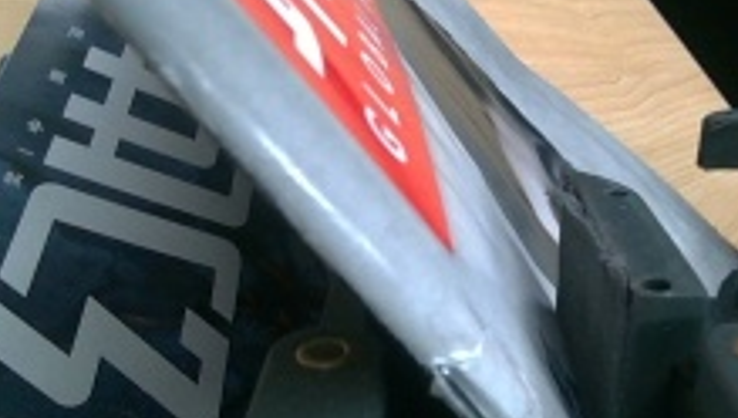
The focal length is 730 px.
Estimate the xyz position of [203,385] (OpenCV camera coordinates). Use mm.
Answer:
(-29, 31, 133)

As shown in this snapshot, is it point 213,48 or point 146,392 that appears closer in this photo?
point 213,48

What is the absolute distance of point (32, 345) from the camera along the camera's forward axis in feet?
0.401

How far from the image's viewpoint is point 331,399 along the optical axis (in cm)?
6.9

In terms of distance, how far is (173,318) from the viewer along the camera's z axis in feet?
0.450

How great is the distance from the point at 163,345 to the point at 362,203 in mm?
78

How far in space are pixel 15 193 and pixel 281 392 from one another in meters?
0.086

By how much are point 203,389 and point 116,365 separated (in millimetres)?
15

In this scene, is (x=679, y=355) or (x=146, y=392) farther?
(x=146, y=392)

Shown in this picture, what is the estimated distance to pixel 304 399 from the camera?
6.9 centimetres

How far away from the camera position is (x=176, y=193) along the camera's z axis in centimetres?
15.3

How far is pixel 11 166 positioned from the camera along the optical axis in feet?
0.449

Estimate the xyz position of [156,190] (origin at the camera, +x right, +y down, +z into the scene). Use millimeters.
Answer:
(-42, -4, 151)

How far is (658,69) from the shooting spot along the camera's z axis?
1.555ft

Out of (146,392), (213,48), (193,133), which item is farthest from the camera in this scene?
(193,133)

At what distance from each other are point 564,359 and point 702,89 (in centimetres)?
46.9

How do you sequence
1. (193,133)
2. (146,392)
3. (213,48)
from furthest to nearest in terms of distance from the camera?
(193,133) > (146,392) > (213,48)

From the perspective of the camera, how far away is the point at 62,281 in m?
0.130

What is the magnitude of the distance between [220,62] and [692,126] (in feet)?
1.480

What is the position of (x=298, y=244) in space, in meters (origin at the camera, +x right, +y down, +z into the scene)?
(-0.015, 0.008, 0.162)

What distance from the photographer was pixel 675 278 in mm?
76
